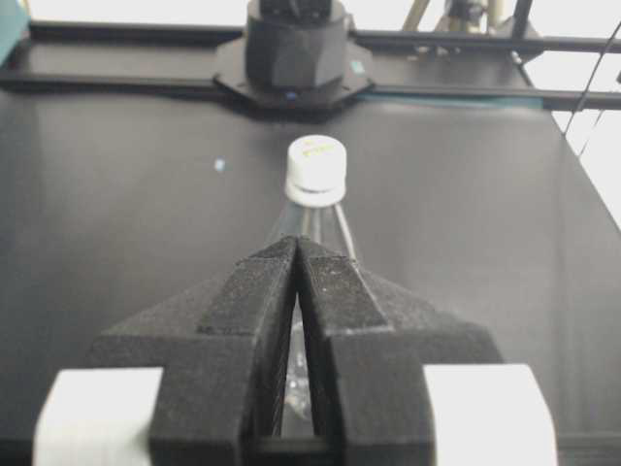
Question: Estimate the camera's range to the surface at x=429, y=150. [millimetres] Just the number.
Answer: 699

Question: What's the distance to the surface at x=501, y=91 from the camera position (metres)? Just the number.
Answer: 0.777

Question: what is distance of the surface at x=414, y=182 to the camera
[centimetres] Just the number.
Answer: 64.7

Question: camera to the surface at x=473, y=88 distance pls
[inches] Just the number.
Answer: 30.9

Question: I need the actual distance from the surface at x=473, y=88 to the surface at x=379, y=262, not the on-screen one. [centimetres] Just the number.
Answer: 35.4

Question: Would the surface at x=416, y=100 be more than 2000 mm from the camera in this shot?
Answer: No

